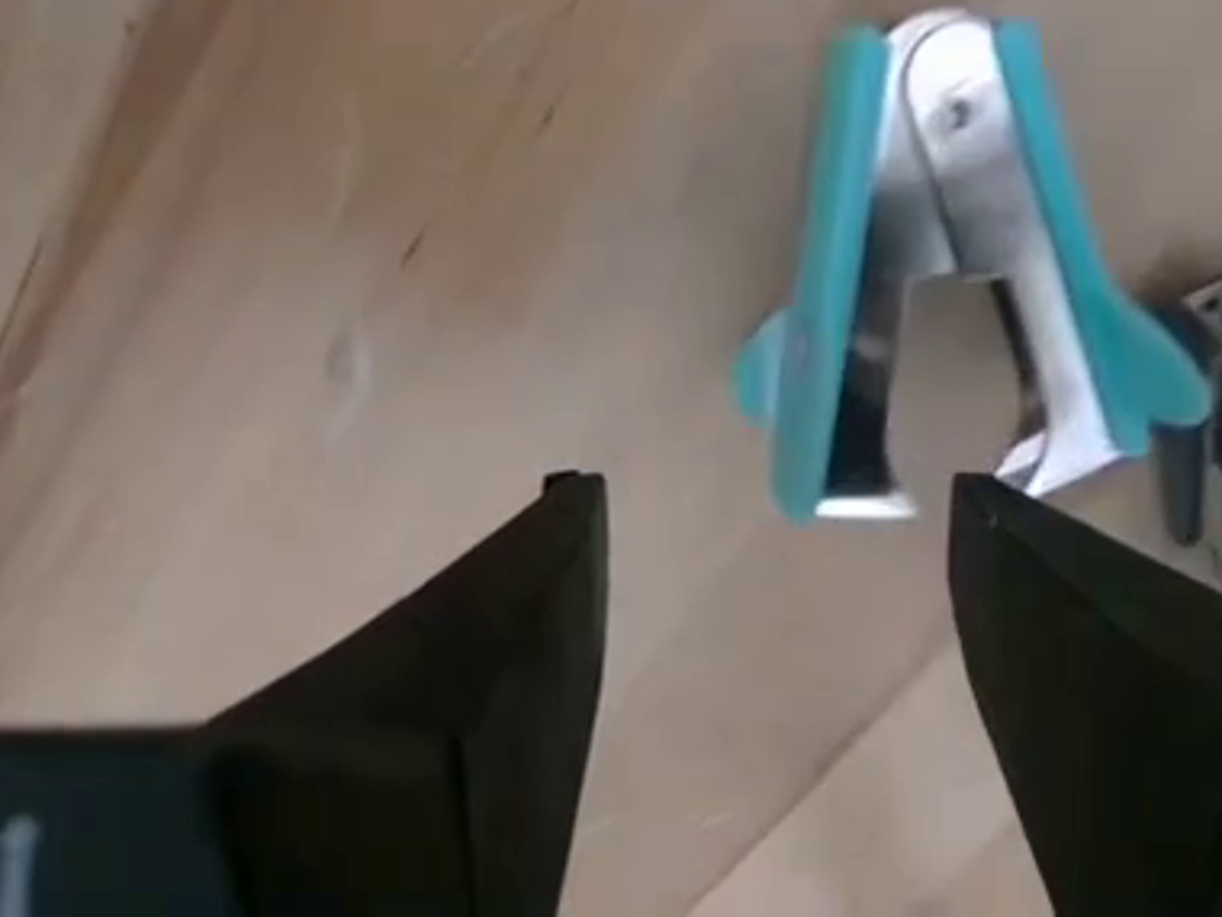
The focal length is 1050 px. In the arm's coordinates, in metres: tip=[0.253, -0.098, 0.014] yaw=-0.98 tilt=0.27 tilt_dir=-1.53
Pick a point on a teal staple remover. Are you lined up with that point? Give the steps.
Teal staple remover: at (943, 175)
Spot straight below the gripper: (773, 503)
Offset right in the picture ≈ 0.018 m
Offset up in the picture ≈ 0.035 m
Picture right, in the arm's axes = (cos(yaw), sin(yaw)) = (cos(-0.98), sin(-0.98)) = (0.557, -0.830)
Picture up, in the arm's axes = (-sin(yaw), cos(yaw)) = (0.830, 0.557)
Move = offset right × picture right + offset up × picture up = 0.018 × (0.557, -0.830) + 0.035 × (0.830, 0.557) = (0.039, 0.005) m
Target = tip + move = (0.253, -0.098) + (0.039, 0.005) = (0.292, -0.093) m
Length of the move = √(0.039² + 0.005²) = 0.039 m
Lined up (within 0.02 m)? 0.039 ≥ 0.02, so no
